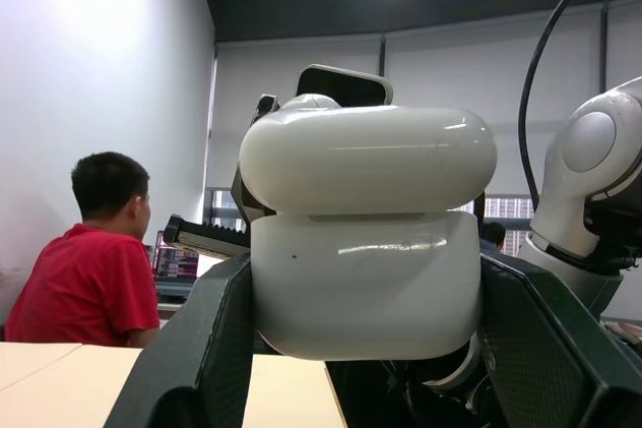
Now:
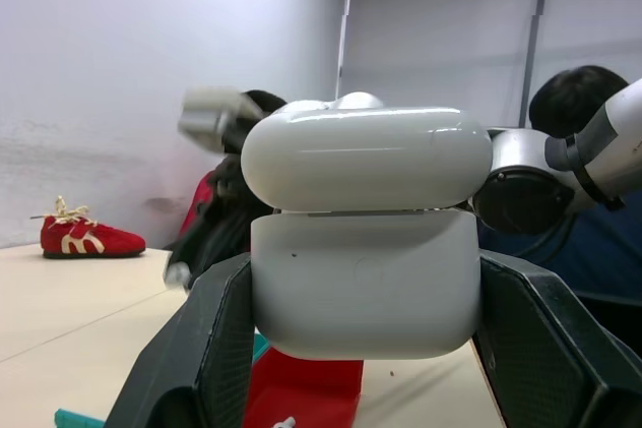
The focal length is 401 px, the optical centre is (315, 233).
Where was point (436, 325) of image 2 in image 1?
moved
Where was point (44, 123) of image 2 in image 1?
out of view
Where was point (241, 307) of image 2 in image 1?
on the gripper
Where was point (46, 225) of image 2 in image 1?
out of view
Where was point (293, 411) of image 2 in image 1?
out of view
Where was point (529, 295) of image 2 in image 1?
on the gripper
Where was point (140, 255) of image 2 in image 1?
out of view
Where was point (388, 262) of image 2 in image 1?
moved
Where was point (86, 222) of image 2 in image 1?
out of view
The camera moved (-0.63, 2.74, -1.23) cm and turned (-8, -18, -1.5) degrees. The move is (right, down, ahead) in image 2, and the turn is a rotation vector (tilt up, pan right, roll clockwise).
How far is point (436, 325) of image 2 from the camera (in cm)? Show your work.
Match in image 1: it moved, so can't triangulate
Estimated depth ≈ 8.2 cm
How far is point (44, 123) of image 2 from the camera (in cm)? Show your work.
Match in image 1: out of view, so can't triangulate
Estimated depth ≈ 79.0 cm
